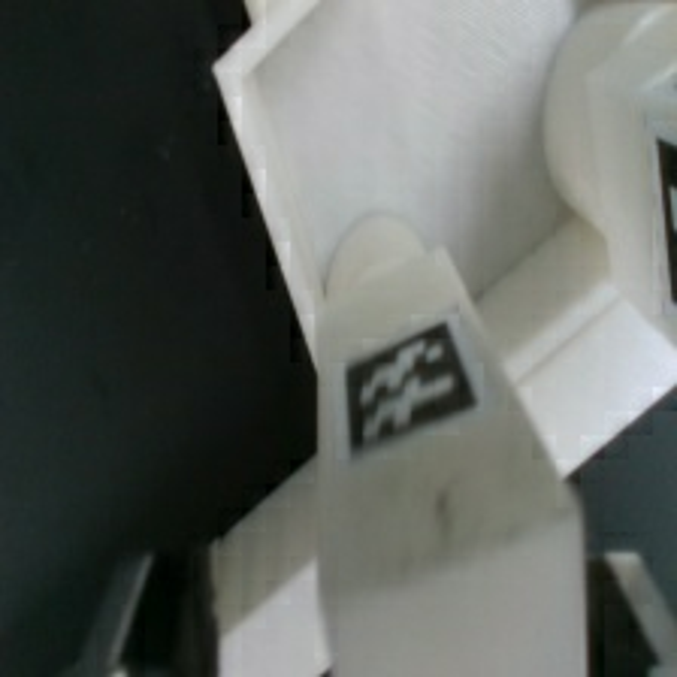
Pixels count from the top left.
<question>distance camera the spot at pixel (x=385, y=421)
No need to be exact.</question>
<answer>3 in</answer>
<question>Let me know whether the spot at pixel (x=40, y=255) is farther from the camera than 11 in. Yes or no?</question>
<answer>no</answer>
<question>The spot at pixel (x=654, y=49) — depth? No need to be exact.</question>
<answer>4 in</answer>
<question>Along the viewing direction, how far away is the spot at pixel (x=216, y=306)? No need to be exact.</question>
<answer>5 in</answer>
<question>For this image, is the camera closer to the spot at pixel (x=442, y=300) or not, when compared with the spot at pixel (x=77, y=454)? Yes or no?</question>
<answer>yes</answer>
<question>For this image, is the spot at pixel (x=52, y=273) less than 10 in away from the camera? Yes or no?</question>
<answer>yes</answer>
